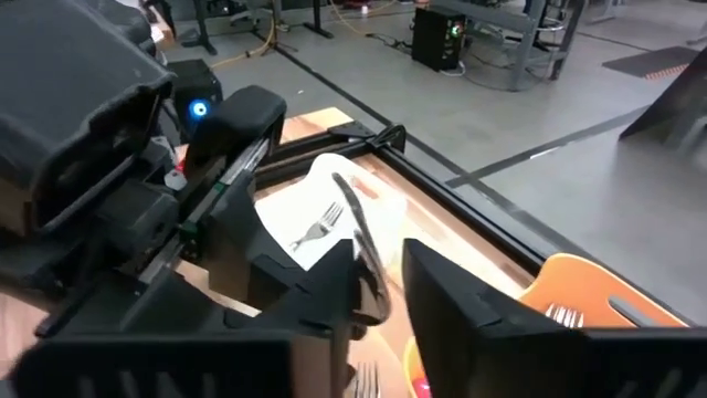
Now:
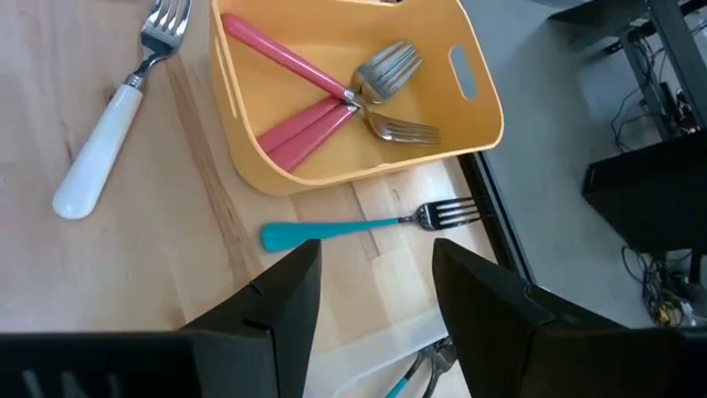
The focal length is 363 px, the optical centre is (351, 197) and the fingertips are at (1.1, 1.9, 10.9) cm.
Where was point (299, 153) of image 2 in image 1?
out of view
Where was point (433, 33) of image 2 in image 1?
[581, 294]
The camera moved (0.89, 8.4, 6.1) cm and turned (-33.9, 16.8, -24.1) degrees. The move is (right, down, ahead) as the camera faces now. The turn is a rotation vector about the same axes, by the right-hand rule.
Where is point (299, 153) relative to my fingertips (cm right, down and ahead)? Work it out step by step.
Same point in image 1: out of view, so can't triangulate
Depth ≈ 25.3 cm
Right of the camera = (x - centre x) × depth / focal length = (299 - 351) × 25.3 / 363 = -3.6 cm
Down from the camera = (y - centre y) × depth / focal length = (153 - 197) × 25.3 / 363 = -3.1 cm
Offset = (right, down, depth) - fingertips = (-3.6, -3.1, 25.3) - (1.1, 1.9, 10.9) = (-4.7, -5.0, 14.4) cm
Between the fingers? no
